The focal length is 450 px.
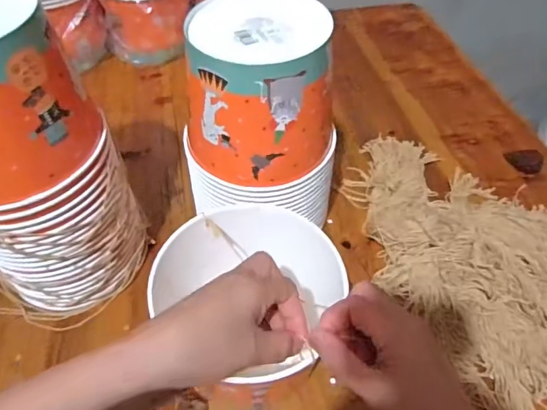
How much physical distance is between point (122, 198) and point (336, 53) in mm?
537

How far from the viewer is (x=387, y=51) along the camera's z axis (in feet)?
2.73

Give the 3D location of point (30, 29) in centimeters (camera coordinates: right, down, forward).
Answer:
(-18.1, -13.1, 31.6)

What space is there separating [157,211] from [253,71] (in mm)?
303

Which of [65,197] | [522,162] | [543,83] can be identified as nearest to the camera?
[65,197]

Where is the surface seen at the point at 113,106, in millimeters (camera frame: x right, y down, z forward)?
(-286, -178, 774)

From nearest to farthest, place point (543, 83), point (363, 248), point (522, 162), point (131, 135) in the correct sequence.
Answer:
1. point (363, 248)
2. point (522, 162)
3. point (131, 135)
4. point (543, 83)

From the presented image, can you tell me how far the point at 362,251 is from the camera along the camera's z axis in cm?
57.0

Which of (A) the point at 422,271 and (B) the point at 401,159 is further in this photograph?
(B) the point at 401,159

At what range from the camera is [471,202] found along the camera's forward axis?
0.59 metres

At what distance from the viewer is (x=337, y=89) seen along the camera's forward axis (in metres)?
0.77

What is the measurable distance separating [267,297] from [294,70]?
183 mm

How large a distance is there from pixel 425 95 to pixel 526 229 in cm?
31.0

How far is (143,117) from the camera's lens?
29.32 inches

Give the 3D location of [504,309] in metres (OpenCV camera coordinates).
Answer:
(0.239, 0.107, 0.489)

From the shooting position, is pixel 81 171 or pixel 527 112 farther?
pixel 527 112

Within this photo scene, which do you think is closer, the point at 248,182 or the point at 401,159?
the point at 248,182

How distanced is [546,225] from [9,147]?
0.58 meters

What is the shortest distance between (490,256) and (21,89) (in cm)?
48.7

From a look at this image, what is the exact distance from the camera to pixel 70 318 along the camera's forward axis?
495mm

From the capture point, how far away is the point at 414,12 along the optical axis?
3.140 feet

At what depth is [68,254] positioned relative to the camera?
44.0cm

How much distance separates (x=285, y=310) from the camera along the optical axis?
0.34m
